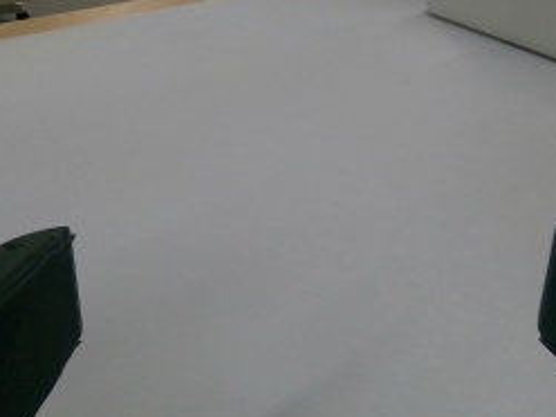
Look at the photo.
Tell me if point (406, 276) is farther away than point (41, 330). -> Yep.
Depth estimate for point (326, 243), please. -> 214 millimetres from the camera.
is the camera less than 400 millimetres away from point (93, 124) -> Yep.
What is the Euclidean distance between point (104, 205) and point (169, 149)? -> I get 54 millimetres.
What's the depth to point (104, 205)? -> I'd say 223 millimetres.
